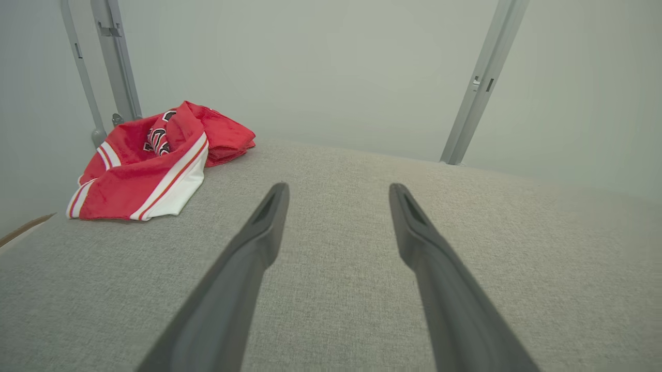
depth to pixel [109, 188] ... 10.8 inches
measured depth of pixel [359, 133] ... 30.4 inches
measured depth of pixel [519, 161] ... 30.9 inches
